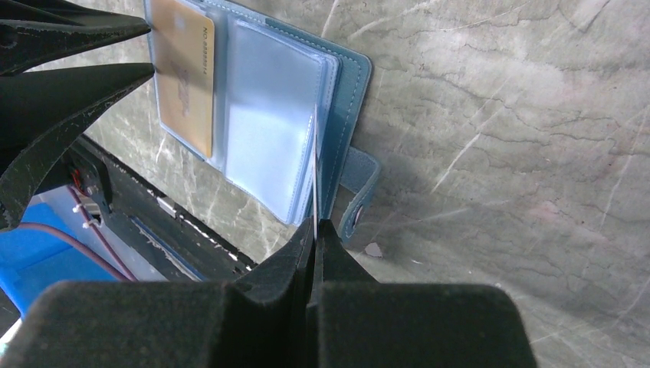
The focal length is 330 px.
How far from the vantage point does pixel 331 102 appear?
142 mm

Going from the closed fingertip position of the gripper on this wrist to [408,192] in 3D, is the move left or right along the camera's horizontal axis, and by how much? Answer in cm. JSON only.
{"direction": "right", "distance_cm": 4.0}

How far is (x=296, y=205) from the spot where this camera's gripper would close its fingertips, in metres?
0.030

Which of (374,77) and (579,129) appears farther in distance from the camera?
(374,77)

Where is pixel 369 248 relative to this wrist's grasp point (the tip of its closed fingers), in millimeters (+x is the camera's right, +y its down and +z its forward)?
(26, 16, 25)

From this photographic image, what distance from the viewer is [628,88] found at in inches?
3.58

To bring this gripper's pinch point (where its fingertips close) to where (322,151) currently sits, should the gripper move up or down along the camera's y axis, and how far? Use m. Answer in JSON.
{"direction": "up", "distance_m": 0.033}

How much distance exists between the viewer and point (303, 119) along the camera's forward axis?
5.99 inches

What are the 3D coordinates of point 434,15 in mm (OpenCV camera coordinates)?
(35, -57, 113)

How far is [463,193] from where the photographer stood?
0.430ft

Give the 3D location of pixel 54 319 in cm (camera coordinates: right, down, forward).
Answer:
(-2.6, 1.3, 3.1)

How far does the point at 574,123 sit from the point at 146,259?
1.435 ft

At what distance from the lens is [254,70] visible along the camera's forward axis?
160 mm

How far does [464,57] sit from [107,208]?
16.77 inches

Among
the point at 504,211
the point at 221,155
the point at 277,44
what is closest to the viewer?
the point at 504,211

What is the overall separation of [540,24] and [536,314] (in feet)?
0.354

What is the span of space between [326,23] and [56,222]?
25.55 inches

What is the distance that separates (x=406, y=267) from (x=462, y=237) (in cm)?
3.6

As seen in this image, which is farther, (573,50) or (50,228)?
(50,228)

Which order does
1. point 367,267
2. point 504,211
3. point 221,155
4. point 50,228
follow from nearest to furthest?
point 504,211 < point 367,267 < point 221,155 < point 50,228

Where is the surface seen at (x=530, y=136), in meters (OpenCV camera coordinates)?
(0.066, -0.015, 0.110)

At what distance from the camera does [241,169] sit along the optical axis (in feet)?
0.644

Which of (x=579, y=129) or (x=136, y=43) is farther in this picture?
(x=136, y=43)

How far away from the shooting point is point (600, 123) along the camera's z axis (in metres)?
0.097

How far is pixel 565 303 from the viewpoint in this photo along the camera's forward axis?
0.124 m

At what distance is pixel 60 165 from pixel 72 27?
332mm

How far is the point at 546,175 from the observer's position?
11.1 centimetres
